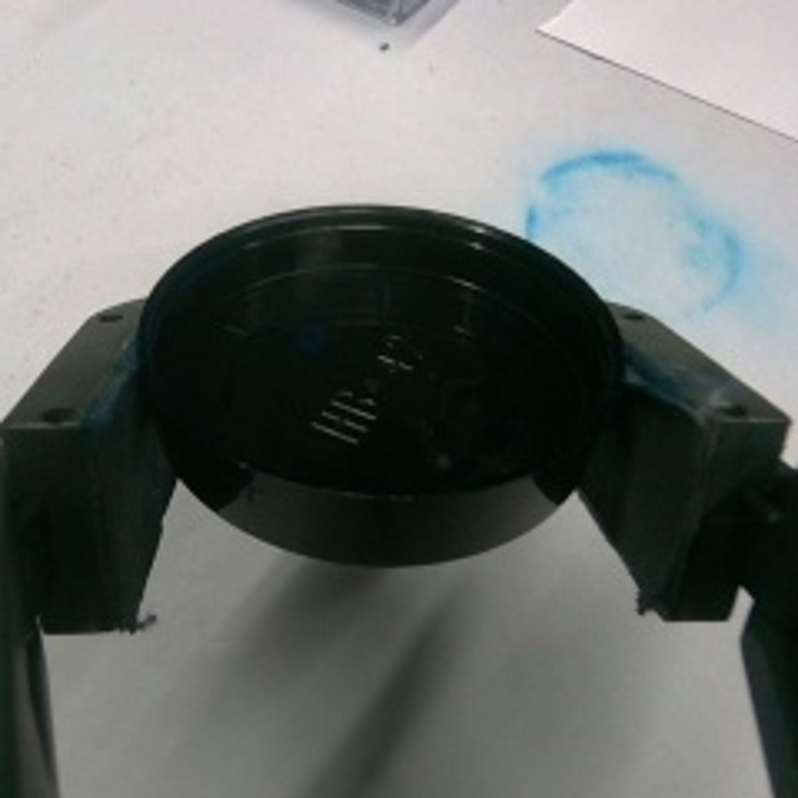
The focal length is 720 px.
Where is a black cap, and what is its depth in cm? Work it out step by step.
Position in the image: (377, 384)
Endpoints: (141, 385), (616, 385)
Size in the image = 616 - 141 = 475 px
Real size ≈ 5.7 cm
Distance = focal length × real size / size in the image = 720 × 5.7 / 475 = 8.6 cm
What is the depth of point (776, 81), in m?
0.179
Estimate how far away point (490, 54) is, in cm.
18.9
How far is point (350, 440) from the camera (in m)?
0.093
